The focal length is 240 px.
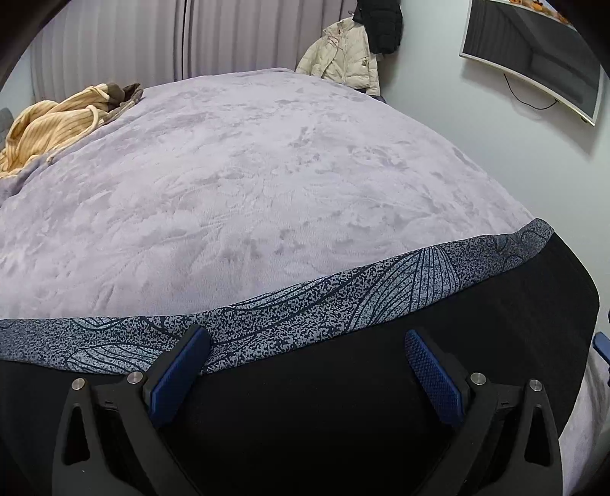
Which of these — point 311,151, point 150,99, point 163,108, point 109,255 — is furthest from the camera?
point 150,99

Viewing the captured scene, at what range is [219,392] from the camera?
0.276 ft

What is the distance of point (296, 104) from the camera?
1.250 feet

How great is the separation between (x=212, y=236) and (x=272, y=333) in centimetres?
7.6

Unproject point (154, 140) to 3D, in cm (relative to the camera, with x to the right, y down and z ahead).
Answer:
(-21.5, -16.9, 24.8)

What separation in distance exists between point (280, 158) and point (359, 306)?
163 mm

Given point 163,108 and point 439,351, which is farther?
point 163,108

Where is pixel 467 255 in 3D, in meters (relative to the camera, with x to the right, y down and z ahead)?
(0.109, -0.003, 0.133)

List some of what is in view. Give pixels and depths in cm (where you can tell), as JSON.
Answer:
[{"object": "yellow striped garment", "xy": [49, 122]}, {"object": "screen", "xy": [533, 58]}, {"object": "cream jacket", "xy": [342, 58]}, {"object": "lilac plush bed cover", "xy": [248, 171], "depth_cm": 19.3}]

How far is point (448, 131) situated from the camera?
0.952m

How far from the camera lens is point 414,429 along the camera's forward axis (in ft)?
0.243

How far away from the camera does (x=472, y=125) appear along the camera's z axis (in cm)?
79.8

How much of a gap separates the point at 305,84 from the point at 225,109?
41.3 centimetres

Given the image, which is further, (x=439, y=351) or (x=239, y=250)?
(x=239, y=250)

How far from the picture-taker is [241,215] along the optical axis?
0.508ft

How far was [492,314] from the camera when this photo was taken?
0.366 ft

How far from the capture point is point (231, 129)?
0.268m

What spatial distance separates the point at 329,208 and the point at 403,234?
0.056m
